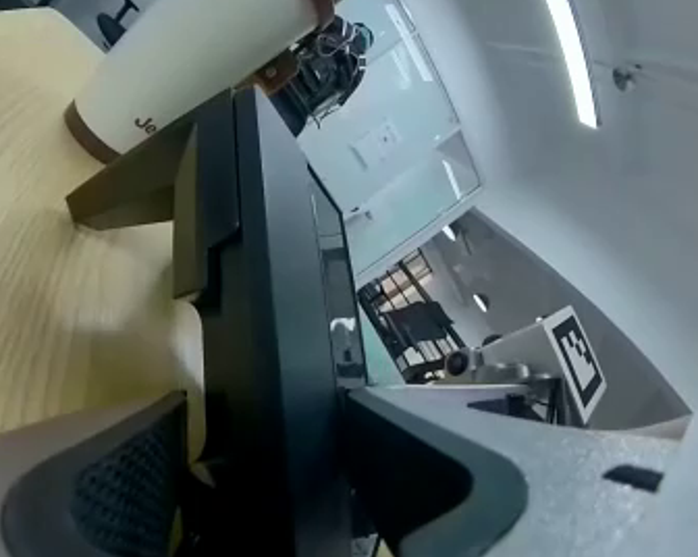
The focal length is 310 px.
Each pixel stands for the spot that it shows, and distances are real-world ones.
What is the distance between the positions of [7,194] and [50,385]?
88 millimetres

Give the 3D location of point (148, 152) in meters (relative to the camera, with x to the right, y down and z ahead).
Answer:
(-0.070, -0.045, 0.090)

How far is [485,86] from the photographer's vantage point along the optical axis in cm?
299.8

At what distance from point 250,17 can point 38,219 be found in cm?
15.4

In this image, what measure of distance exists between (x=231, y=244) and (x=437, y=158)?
3.71 meters

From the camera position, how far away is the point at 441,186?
12.007ft

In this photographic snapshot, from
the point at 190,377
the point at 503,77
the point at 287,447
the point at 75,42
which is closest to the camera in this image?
the point at 287,447

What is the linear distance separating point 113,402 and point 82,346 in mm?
26

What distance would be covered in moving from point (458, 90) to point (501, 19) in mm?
844

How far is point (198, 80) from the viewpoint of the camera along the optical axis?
0.15 meters

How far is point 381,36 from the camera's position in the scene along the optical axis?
2.39 m

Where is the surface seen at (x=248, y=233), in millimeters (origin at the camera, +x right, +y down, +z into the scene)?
(-27, -12, 80)

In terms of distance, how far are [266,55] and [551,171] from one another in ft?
14.15

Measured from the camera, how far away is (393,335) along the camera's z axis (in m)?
2.72

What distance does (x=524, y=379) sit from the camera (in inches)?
7.03

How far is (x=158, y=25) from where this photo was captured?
0.399 ft

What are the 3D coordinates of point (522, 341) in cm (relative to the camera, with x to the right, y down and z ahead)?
(11.1, 4.1, 19.8)

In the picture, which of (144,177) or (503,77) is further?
(503,77)

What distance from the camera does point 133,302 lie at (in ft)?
0.43

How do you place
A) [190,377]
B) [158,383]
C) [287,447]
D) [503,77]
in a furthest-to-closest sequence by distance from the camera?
[503,77]
[190,377]
[158,383]
[287,447]

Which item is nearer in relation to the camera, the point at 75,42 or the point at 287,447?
the point at 287,447

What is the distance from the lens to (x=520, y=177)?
385.7cm

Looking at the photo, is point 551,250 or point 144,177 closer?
point 144,177
